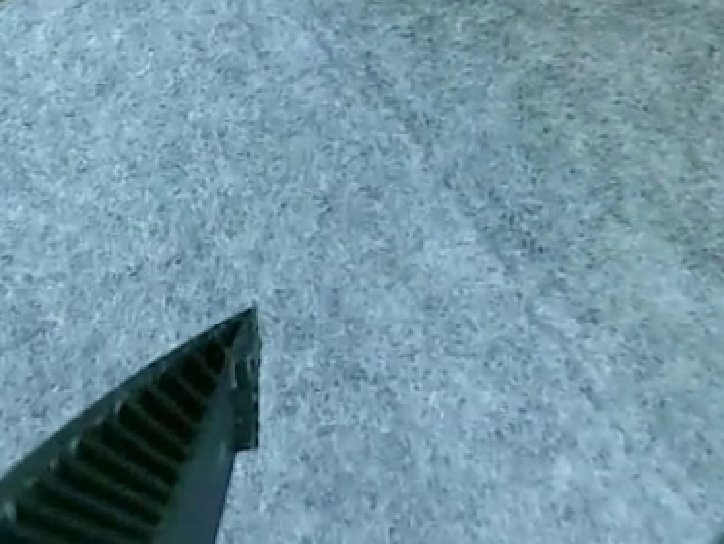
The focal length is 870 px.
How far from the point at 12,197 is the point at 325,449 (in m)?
0.096

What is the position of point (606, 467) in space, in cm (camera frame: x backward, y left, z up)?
(-18.1, -4.8, -3.8)

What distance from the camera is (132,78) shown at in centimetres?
21.5

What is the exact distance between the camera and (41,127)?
0.211m

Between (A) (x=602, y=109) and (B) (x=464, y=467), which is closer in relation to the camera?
(B) (x=464, y=467)

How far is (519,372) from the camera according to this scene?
0.617 feet

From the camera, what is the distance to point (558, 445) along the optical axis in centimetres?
18.3

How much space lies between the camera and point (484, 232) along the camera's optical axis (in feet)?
0.652

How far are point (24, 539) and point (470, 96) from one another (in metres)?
0.155

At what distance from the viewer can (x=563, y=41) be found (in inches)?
8.47

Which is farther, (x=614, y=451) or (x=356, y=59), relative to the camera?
(x=356, y=59)

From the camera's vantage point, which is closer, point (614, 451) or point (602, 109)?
point (614, 451)

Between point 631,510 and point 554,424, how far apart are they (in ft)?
0.068

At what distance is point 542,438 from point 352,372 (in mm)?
41

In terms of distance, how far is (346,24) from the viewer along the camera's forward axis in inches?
8.62

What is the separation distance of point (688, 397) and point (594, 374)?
1.8 cm

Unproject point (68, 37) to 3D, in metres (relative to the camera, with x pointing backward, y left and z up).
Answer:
(-0.220, 0.076, 0.061)

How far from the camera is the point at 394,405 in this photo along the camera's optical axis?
186 mm

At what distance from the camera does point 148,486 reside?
95 millimetres

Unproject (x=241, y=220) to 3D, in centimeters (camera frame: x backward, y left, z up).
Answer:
(-20.1, 2.8, 1.2)
